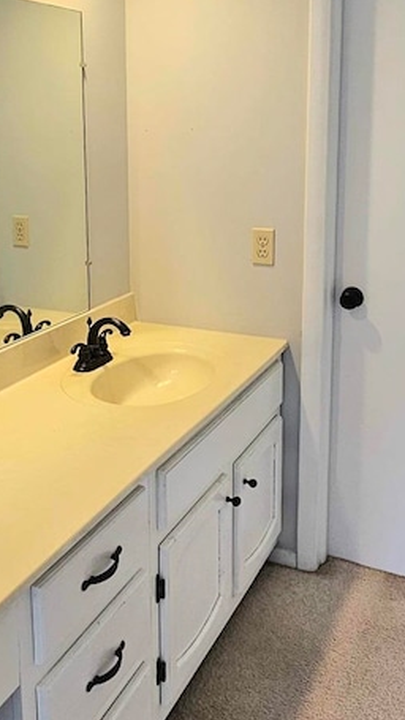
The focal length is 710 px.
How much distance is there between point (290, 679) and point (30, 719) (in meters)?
1.04

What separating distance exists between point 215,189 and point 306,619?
130cm

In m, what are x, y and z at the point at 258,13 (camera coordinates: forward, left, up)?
(2.03, -0.17, 1.04)

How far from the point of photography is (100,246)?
223 centimetres

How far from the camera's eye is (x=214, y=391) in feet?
6.02

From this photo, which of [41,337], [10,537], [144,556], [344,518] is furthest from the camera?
[344,518]

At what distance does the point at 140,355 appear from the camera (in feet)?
6.98

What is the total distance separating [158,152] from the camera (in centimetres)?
227

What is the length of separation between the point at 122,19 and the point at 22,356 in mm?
1153

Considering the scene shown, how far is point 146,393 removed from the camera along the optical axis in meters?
2.12

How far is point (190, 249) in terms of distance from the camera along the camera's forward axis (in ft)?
7.66

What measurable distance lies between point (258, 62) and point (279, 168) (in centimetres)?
33

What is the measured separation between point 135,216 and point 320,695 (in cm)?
144

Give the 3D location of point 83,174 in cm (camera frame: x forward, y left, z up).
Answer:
(209, 37, 58)

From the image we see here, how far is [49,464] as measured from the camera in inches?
56.4

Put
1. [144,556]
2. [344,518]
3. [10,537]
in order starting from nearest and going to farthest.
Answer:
[10,537], [144,556], [344,518]

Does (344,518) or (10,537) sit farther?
(344,518)

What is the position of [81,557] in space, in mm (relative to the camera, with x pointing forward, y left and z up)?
(1288, 217, -325)

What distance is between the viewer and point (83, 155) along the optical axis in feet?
6.80

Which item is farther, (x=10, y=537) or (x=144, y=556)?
(x=144, y=556)

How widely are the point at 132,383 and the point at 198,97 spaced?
915 millimetres

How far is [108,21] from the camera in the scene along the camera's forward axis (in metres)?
2.08

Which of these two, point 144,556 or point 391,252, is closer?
point 144,556
